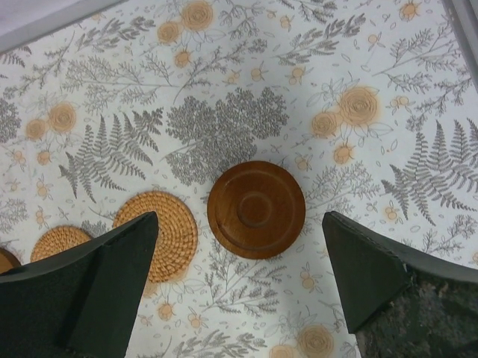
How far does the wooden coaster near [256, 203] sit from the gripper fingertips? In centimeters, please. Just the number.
17.8
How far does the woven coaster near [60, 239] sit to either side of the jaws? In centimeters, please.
22.5 to the left
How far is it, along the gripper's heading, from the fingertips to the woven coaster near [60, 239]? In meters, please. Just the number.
0.095
